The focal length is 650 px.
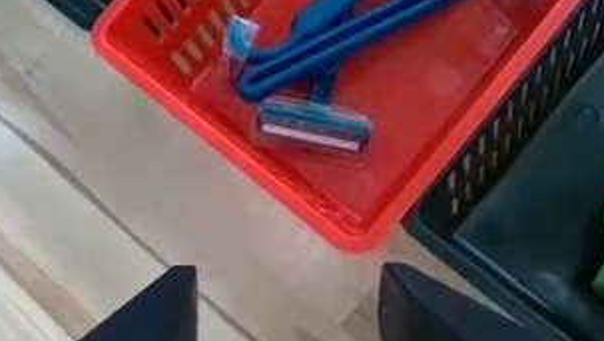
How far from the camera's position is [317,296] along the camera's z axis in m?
0.233

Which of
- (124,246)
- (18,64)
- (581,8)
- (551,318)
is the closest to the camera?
(581,8)

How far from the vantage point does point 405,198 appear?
0.598 feet

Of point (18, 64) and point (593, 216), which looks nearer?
point (593, 216)

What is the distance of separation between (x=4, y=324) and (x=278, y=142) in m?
0.128

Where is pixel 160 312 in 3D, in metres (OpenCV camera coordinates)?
(-0.019, 0.019, 0.084)

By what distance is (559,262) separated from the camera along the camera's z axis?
0.736 ft

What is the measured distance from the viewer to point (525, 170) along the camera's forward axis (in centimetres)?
23.5

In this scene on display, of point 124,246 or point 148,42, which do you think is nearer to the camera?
point 148,42

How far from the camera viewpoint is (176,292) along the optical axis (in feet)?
0.298

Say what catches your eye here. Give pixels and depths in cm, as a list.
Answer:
- red basket (204,62): 25.4 cm

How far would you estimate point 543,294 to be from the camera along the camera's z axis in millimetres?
222

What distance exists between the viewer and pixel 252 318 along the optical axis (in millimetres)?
233

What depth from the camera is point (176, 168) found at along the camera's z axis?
0.826ft

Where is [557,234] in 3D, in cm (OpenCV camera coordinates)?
(8.5, 2.2, 22.7)

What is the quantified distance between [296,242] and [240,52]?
0.233 feet

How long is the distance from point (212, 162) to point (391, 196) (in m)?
0.069

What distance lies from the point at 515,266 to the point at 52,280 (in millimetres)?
170
